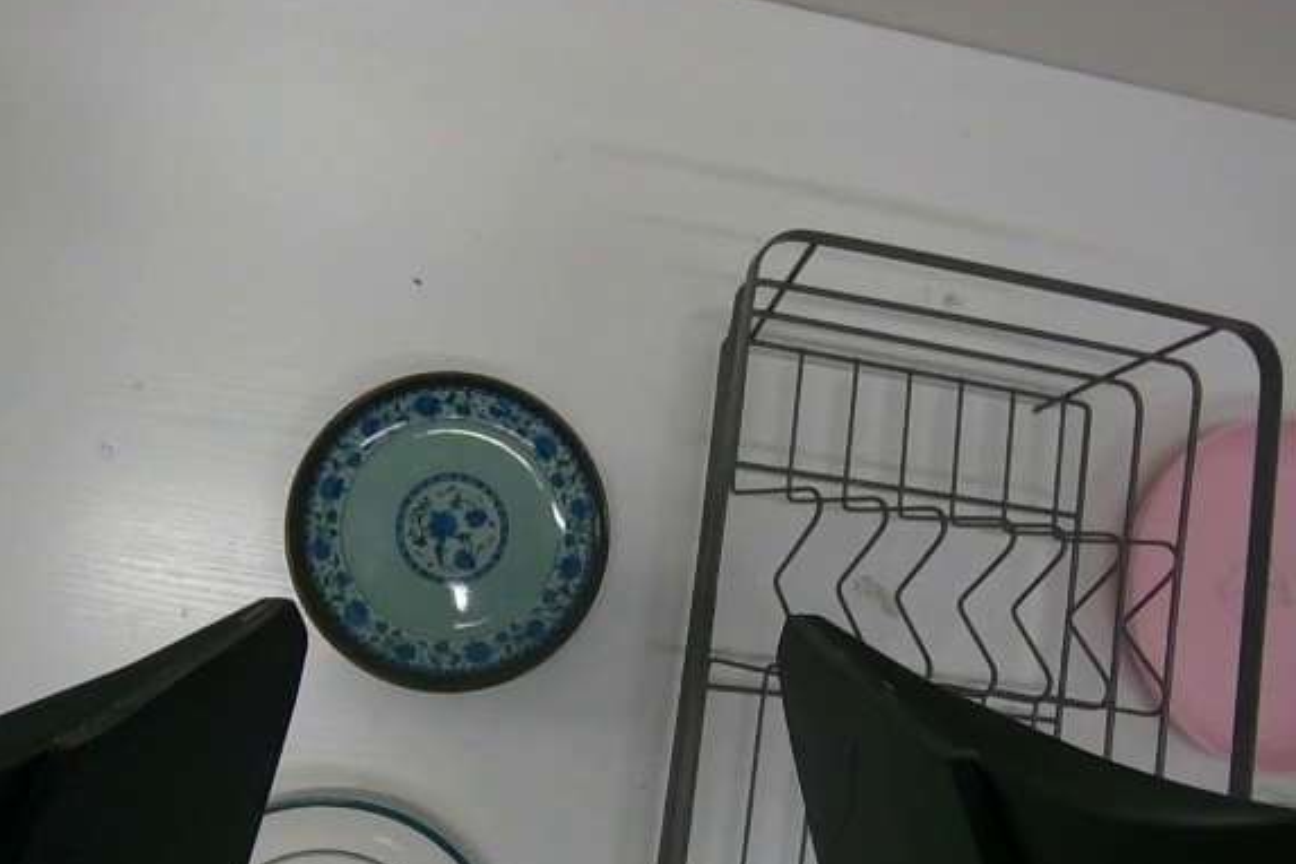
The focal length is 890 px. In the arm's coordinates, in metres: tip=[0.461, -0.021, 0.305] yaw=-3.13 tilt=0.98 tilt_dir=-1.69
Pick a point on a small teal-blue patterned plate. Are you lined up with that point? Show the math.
Small teal-blue patterned plate: at (448, 505)
Spot straight below the gripper: (449, 610)
Offset right in the image ≈ -0.001 m
Offset up in the image ≈ 0.051 m
Image right, in the arm's axes = (cos(yaw), sin(yaw)) = (cos(-3.13), sin(-3.13)) = (-1.000, -0.012)
Image up, in the arm's axes = (-sin(yaw), cos(yaw)) = (0.012, -1.000)
Move = offset right × image right + offset up × image up = -0.001 × (-1.000, -0.012) + 0.051 × (0.012, -1.000) = (0.002, -0.051) m
New position = tip + move = (0.461, -0.021) + (0.002, -0.051) = (0.463, -0.072) m
Length of the move = √(0.002² + (-0.051)²) = 0.051 m
Lined up (within 0.02 m)? 0.051 ≥ 0.02, so no
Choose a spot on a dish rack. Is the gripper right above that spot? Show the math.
Dish rack: at (942, 428)
Spot straight below the gripper: (449, 610)
Offset right in the image ≈ 0.262 m
Offset up in the image ≈ 0.099 m
Image right, in the arm's axes = (cos(yaw), sin(yaw)) = (cos(-3.13), sin(-3.13)) = (-1.000, -0.012)
Image up, in the arm's axes = (-sin(yaw), cos(yaw)) = (0.012, -1.000)
Move = offset right × image right + offset up × image up = 0.262 × (-1.000, -0.012) + 0.099 × (0.012, -1.000) = (-0.261, -0.102) m
New position = tip + move = (0.461, -0.021) + (-0.261, -0.102) = (0.200, -0.123) m
Length of the move = √((-0.261)² + (-0.102)²) = 0.280 m
Lined up (within 0.02 m)? 0.280 ≥ 0.02, so no
